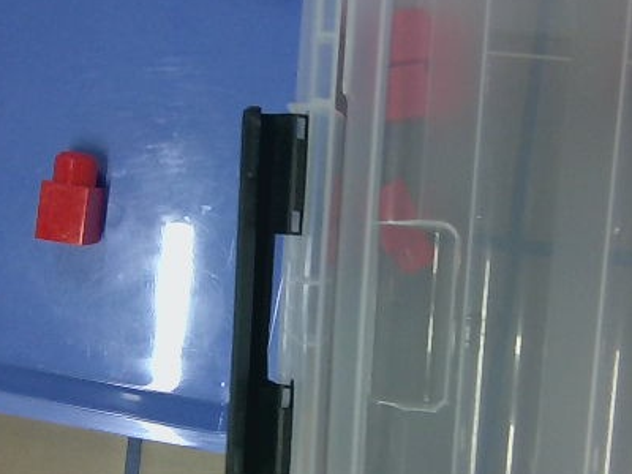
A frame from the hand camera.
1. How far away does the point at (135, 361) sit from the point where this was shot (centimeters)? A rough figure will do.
approximately 49cm
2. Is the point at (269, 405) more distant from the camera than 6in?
yes
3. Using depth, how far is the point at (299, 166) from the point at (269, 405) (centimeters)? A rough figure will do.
approximately 11cm
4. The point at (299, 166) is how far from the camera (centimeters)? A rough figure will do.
approximately 32cm
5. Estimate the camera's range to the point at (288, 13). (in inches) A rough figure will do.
approximately 19in
